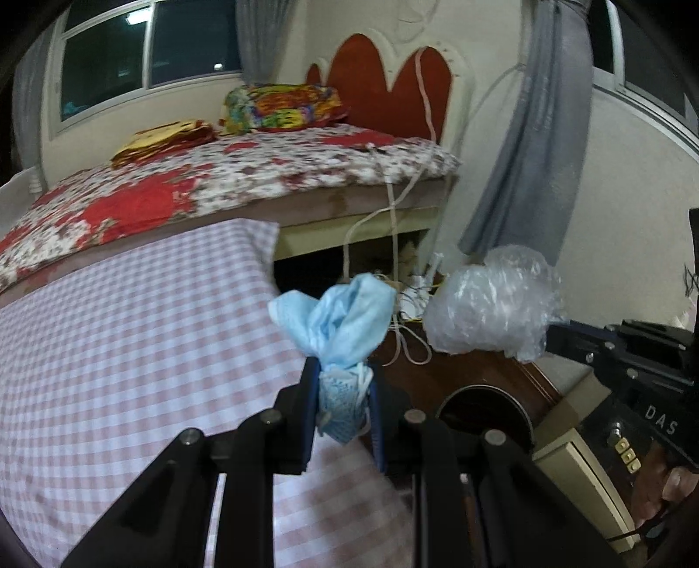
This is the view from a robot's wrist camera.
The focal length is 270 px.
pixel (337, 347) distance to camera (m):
0.106
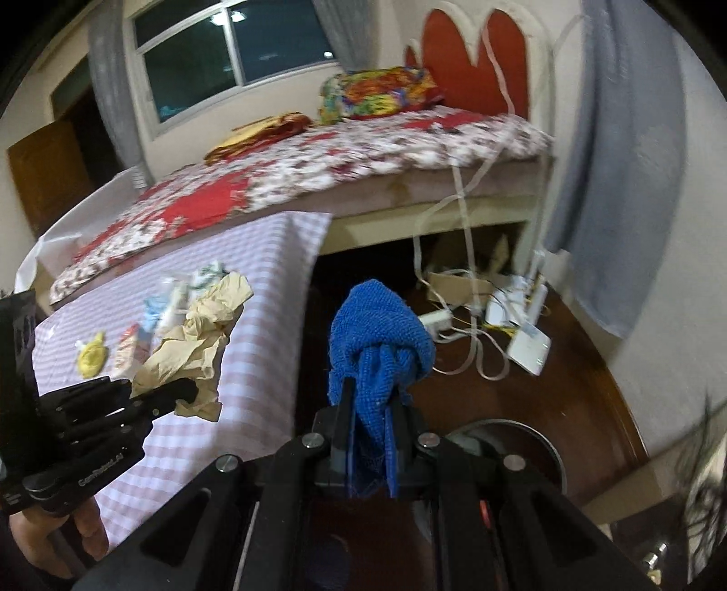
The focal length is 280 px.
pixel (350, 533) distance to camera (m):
0.469
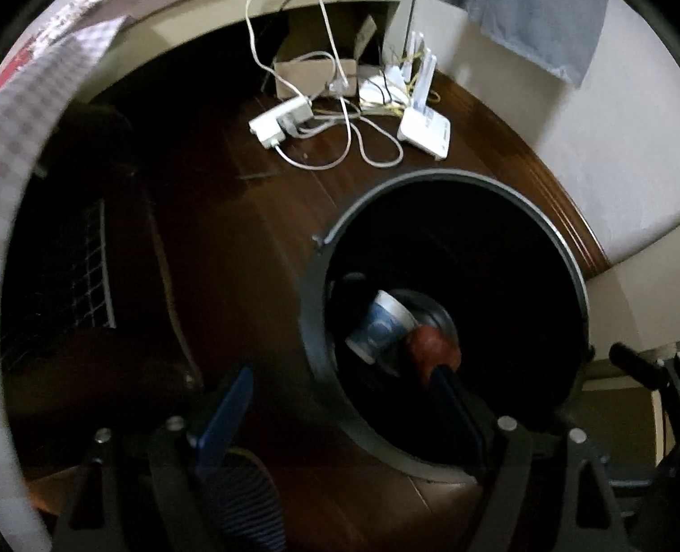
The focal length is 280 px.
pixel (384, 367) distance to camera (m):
0.359
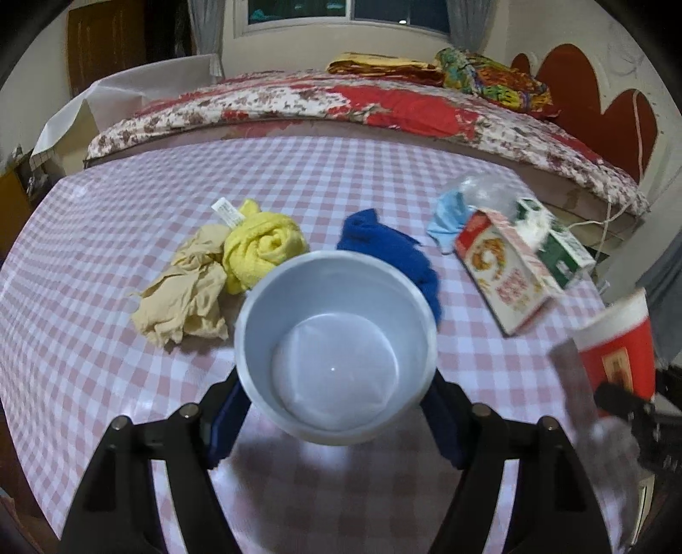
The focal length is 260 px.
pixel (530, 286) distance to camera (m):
0.153
